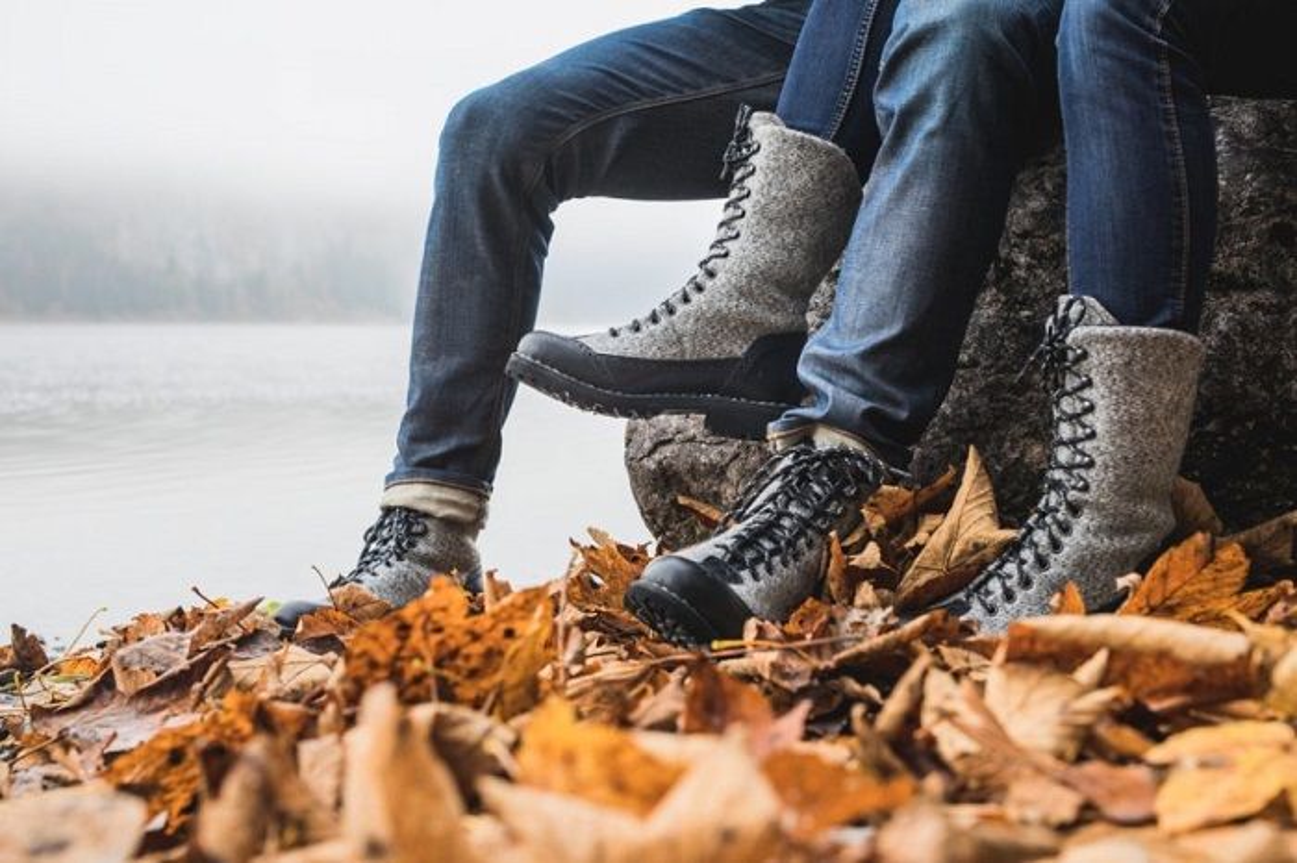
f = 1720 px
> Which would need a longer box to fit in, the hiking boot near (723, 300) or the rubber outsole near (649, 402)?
hiking boot
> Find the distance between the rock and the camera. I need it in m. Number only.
1.80
